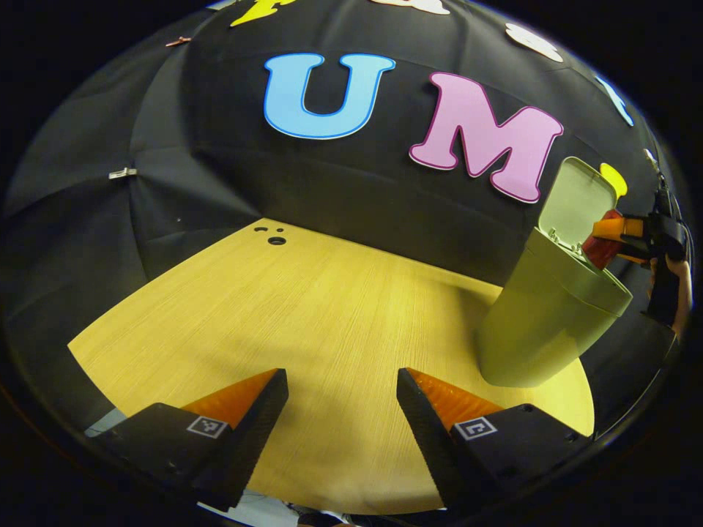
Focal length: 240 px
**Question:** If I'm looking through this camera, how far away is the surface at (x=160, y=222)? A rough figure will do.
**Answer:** The surface at (x=160, y=222) sits about 59 cm away.

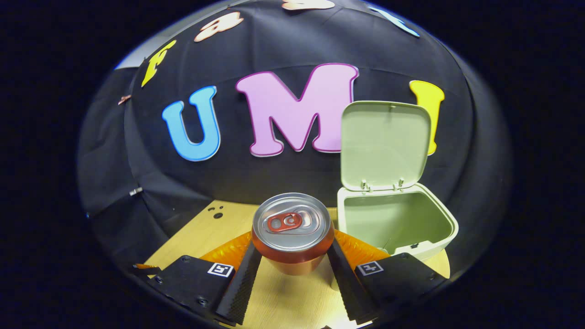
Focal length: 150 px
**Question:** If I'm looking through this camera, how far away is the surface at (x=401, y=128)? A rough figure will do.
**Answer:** The surface at (x=401, y=128) sits about 21 cm away.

